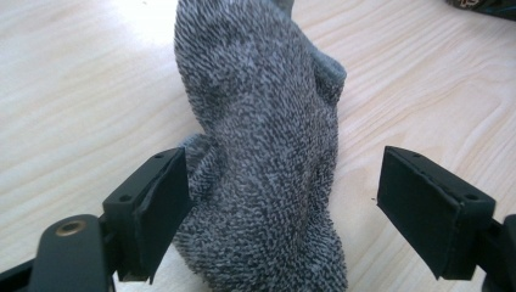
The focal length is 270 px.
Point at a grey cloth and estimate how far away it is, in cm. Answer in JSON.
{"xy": [257, 241], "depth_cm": 9.4}
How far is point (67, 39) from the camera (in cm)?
18.8
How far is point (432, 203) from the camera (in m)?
0.072
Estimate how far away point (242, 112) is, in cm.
10.7
